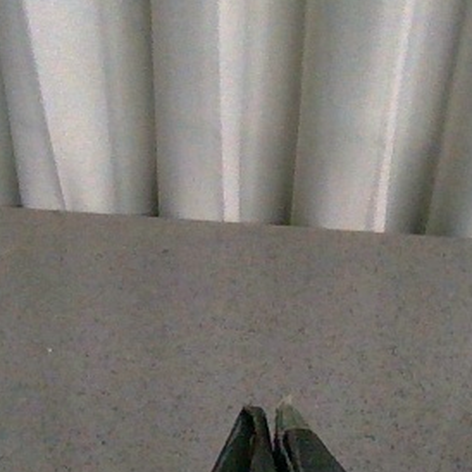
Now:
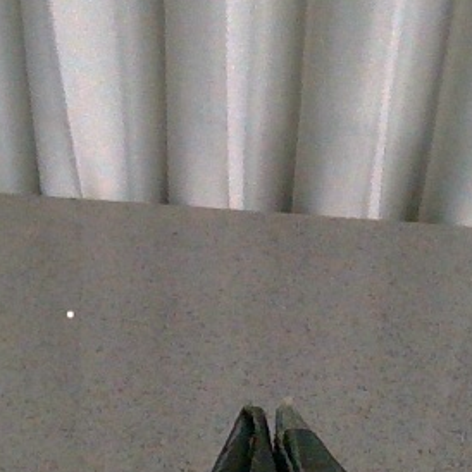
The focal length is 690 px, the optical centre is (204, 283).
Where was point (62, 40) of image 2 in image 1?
[39, 43]
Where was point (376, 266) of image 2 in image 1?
[383, 287]
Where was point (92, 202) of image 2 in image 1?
[76, 215]
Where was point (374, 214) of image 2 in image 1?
[380, 227]
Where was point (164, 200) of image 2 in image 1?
[154, 212]
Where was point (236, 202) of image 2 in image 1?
[231, 215]
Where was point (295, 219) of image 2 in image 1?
[295, 233]
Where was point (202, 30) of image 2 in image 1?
[192, 31]
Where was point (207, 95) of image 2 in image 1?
[199, 102]
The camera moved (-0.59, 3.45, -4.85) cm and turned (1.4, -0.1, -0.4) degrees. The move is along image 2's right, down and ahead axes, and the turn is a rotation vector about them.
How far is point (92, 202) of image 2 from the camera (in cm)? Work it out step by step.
In image 1: (76, 215)
Lens distortion: small
With the camera's turn undone = (76, 215) rotated by (-1.4, 0.1, 0.4) degrees = (78, 231)
Parallax in y = 231 - 202 = 29 px
Pixels from centre = 231 - 283 = -52 px
Depth = (focal length · move down - pixels from centre · move ahead) / parallax = (690 · 3.45 - (-52) · (-4.85)) / 29 = (2380.5 - 252.2) / 29 = 2128.3 / 29 = 73.4 cm
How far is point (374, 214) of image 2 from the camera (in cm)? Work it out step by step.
In image 1: (380, 227)
Lens distortion: small
With the camera's turn undone = (380, 227) rotated by (-1.4, 0.1, 0.4) degrees = (381, 245)
Parallax in y = 245 - 214 = 31 px
Pixels from centre = 245 - 283 = -38 px
Depth = (focal length · move down - pixels from centre · move ahead) / parallax = (690 · 3.45 - (-38) · (-4.85)) / 31 = (2380.5 - 184.3) / 31 = 2196.2 / 31 = 70.8 cm
